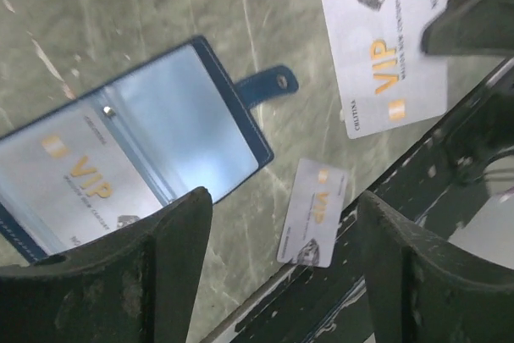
Query: The pale VIP credit card at pixel 321,179 — depth? Use cm. No need to be exact. Write numbers in words.
Result: thirty-one centimetres
Query: The pale VIP credit card at pixel 321,179 — real length? Use cm. No need to be exact. Write numbers in words.
Result: eight centimetres
Query: Please compute the straight-line distance between the card holder at pixel 156,136 and the pale VIP credit card at pixel 321,179. Use cm. No need to be exact. Write numbers in words.
Result: fourteen centimetres
Query: Depth to the card holder, please. Use cm. No need to be exact. Write numbers in words.
Result: twenty-three centimetres
